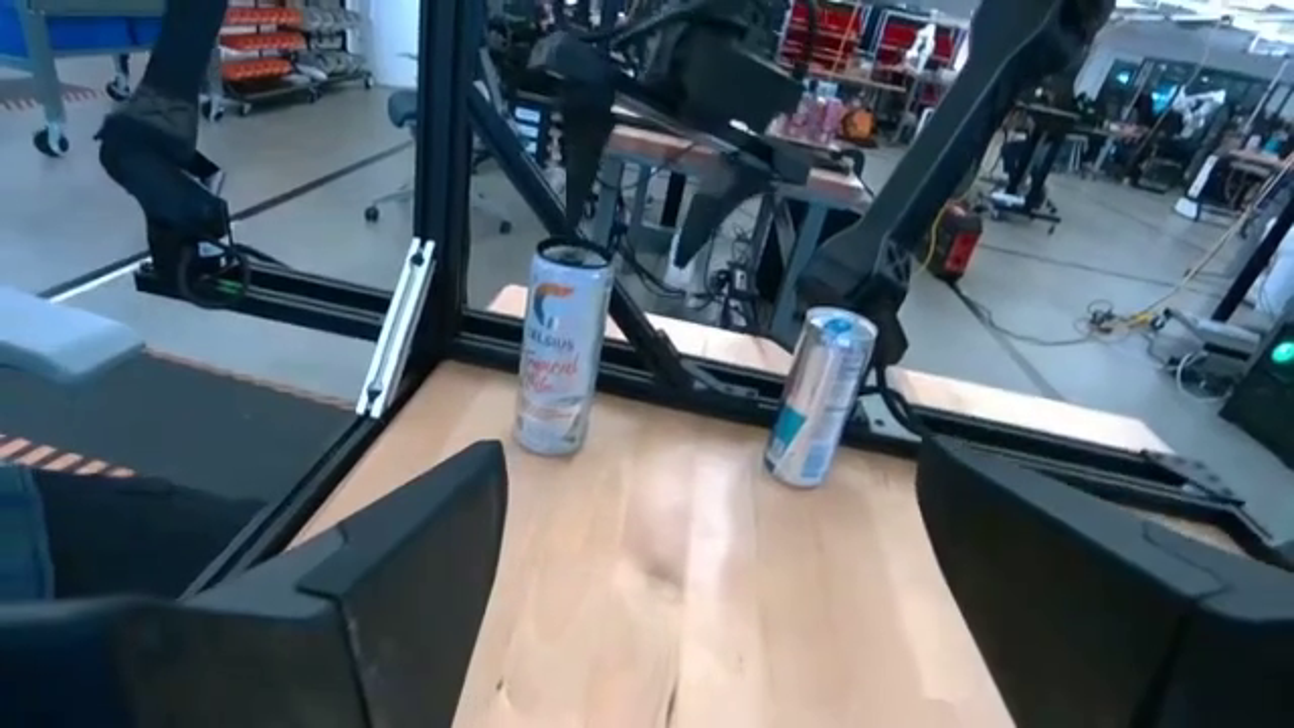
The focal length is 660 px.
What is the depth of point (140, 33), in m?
3.013
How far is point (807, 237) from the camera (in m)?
1.866
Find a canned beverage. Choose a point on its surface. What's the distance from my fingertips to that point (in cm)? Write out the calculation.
Where the fingertips would meet: pixel (707, 471), depth: about 10.9 cm
Canned beverage: pixel (838, 334), depth: about 46.8 cm
Forward = object depth - fingertip depth = 46.8 - 10.9 = 35.9 cm
Right of the fingertips: about 12.8 cm
Down from the fingertips: about -3.6 cm
Total distance = sqrt(forward^2 + right^2 + down^2) = sqrt(35.9^2 + 12.8^2 + (-3.6)^2) = 38.3 cm
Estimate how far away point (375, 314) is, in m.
0.592
